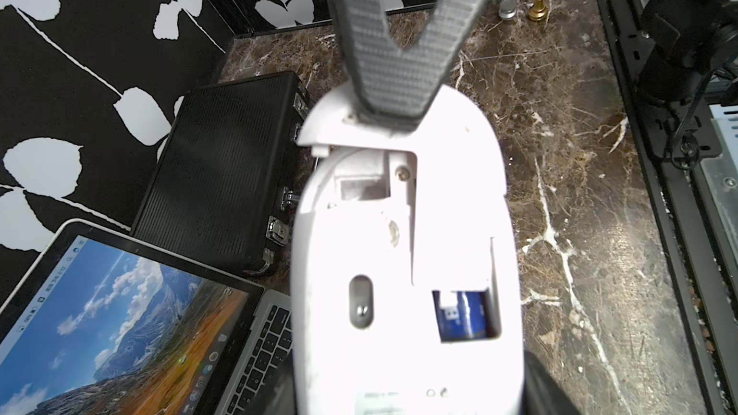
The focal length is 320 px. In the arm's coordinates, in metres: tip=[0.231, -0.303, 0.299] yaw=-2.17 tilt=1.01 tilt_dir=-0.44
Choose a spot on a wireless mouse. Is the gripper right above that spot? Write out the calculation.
Wireless mouse: at (407, 252)
Going straight down, the gripper lands at: (410, 365)
Gap right in the image ≈ 0.008 m
Gap up in the image ≈ 0.021 m
Image right, in the arm's axes = (cos(yaw), sin(yaw)) = (cos(-2.17), sin(-2.17)) = (-0.564, -0.826)
Image up, in the arm's axes = (-sin(yaw), cos(yaw)) = (0.826, -0.564)
Move = gap right × image right + gap up × image up = 0.008 × (-0.564, -0.826) + 0.021 × (0.826, -0.564) = (0.013, -0.018) m
Target = tip + move = (0.231, -0.303) + (0.013, -0.018) = (0.244, -0.321) m
Length of the move = √(0.013² + (-0.018)²) = 0.022 m
Lined up (within 0.02 m)? 0.022 ≥ 0.02, so no
